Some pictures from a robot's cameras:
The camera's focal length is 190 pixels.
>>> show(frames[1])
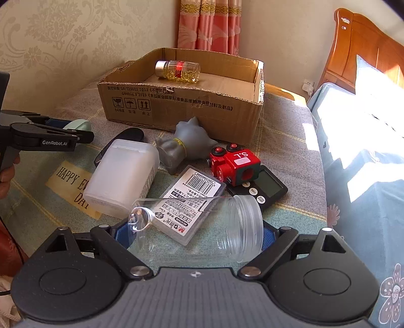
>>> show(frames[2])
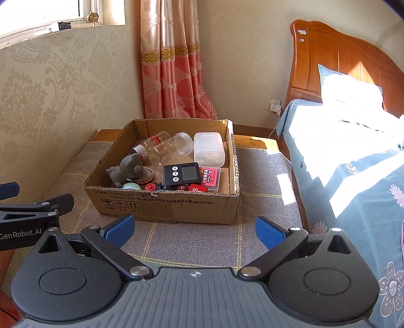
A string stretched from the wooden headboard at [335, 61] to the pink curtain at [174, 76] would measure 118.2 cm.
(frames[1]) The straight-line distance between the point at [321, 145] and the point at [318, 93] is 46.3 cm.
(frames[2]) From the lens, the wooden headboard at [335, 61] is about 89.3 cm away.
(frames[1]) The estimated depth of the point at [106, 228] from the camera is 9.5 cm.
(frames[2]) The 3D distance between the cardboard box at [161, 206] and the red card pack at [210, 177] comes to 11.7 cm.
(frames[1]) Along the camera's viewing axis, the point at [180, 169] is 24.6 cm out.
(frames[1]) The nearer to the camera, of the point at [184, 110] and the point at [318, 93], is the point at [184, 110].
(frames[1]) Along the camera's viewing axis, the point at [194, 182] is 22.3 cm out.
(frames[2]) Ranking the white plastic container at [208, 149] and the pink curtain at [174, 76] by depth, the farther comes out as the pink curtain.
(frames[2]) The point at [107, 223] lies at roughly 31.4 cm from the camera.
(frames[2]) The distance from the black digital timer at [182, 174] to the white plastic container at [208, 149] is 7.7 cm.
